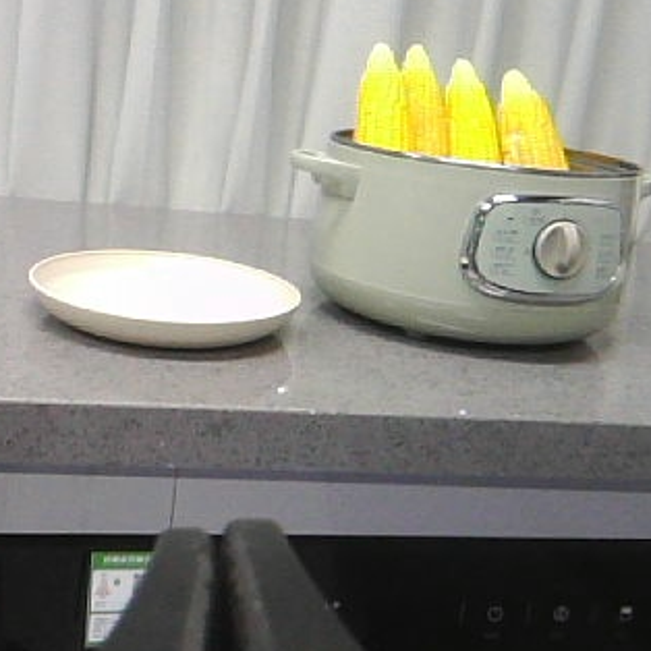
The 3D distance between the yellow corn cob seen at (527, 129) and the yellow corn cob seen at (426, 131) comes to 0.084 meters.
